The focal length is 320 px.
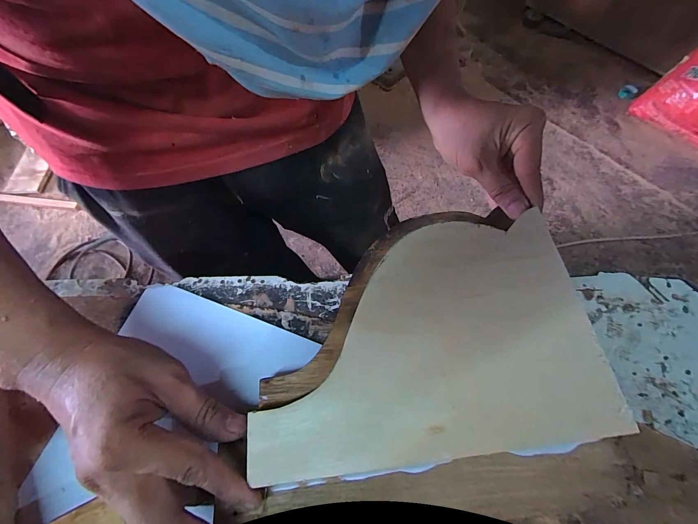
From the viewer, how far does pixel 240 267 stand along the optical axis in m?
0.60

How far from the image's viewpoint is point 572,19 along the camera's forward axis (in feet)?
4.29

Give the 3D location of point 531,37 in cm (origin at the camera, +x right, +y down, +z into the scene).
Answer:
(88.1, -108.4, 156.8)

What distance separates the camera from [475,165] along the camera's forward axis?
0.924 ft

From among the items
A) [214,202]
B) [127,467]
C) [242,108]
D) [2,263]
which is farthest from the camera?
[214,202]

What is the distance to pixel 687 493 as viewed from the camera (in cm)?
21.2

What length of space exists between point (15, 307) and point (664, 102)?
180.9 cm

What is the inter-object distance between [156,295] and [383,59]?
277 millimetres

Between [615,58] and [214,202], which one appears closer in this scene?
[214,202]

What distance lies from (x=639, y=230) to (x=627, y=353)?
3.888 ft

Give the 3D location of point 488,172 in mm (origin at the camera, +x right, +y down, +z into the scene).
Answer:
(121, -77, 280)

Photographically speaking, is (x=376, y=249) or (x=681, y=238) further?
(x=681, y=238)

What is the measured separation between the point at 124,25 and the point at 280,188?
0.26 meters

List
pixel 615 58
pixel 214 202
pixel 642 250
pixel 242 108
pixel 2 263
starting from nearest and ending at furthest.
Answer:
pixel 2 263, pixel 242 108, pixel 214 202, pixel 642 250, pixel 615 58

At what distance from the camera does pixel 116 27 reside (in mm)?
220

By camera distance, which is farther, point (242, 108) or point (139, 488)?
point (242, 108)

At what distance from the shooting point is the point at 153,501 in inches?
7.33

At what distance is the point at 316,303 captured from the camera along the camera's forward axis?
0.972 ft

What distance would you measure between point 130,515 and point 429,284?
0.760 ft

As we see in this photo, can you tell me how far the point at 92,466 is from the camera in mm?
174

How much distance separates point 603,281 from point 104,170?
0.52m

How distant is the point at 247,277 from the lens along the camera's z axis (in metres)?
0.31

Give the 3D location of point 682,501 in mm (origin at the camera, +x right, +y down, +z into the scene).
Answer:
(216, 155, 210)
